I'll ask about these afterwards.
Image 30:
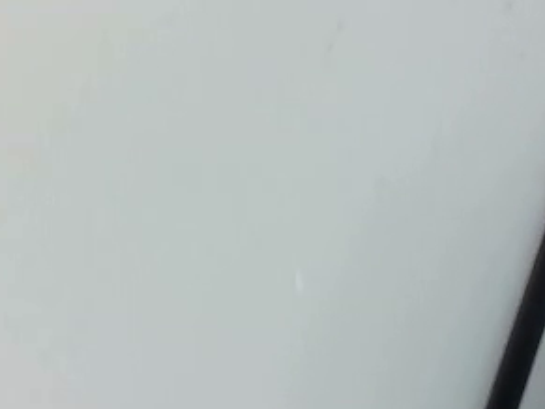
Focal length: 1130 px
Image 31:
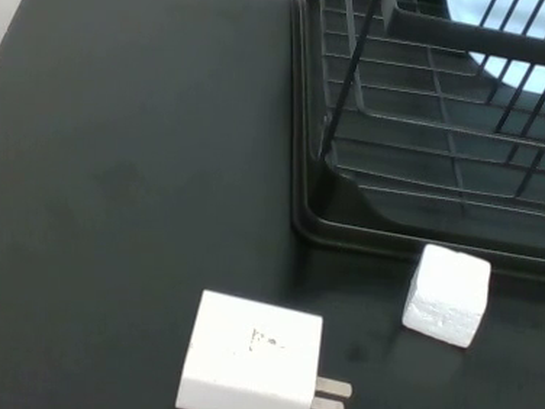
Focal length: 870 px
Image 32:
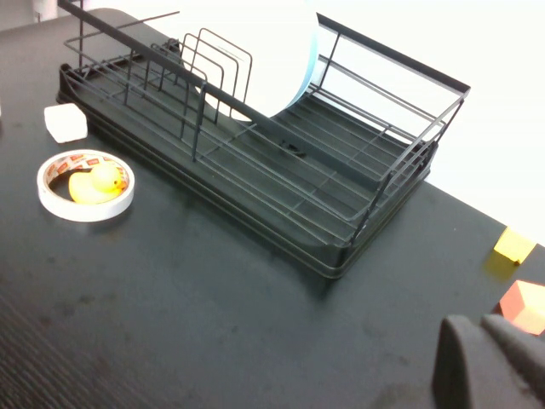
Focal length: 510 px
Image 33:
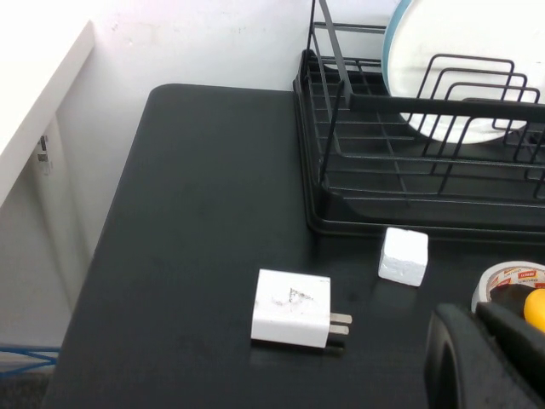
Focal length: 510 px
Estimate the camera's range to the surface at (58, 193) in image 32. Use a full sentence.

The distance from the camera to the surface at (58, 193) in image 32 comes out to 52.7 centimetres.

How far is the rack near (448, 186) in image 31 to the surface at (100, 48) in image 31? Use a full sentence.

The vector from the rack near (448, 186) in image 31 to the surface at (100, 48) in image 31 has a length of 24.3 centimetres.

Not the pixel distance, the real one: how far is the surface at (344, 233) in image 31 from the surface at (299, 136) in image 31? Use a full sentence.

The surface at (299, 136) in image 31 lies at a distance from the surface at (344, 233) in image 31 of about 8.6 centimetres.

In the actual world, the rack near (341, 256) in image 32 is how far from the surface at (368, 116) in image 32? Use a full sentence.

A string stretched from the rack near (341, 256) in image 32 to the surface at (368, 116) in image 32 would measure 34.5 centimetres.

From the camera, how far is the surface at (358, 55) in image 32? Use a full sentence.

From where the picture was taken, the surface at (358, 55) in image 32 is about 77.6 centimetres away.

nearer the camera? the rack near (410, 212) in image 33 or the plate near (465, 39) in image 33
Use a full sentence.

Between the rack near (410, 212) in image 33 and the plate near (465, 39) in image 33, the one closer to the camera is the rack.

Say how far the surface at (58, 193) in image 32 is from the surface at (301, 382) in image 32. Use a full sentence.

The surface at (301, 382) in image 32 lies at a distance from the surface at (58, 193) in image 32 of about 30.4 centimetres.

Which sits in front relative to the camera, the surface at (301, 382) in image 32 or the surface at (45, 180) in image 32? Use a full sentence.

Out of the surface at (301, 382) in image 32 and the surface at (45, 180) in image 32, closest to the camera is the surface at (301, 382) in image 32.

